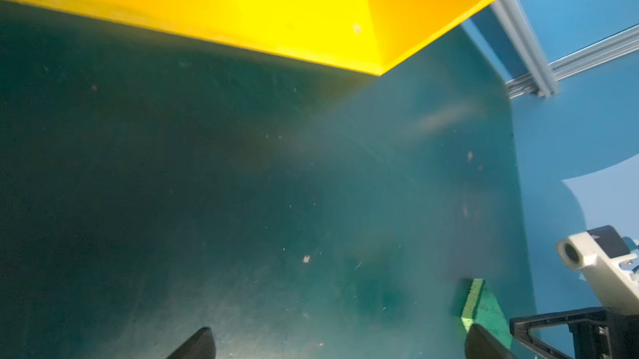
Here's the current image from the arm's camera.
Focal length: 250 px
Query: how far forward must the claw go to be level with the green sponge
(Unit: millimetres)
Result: About 188 mm along the axis.
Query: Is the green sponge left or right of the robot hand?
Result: I'm going with right.
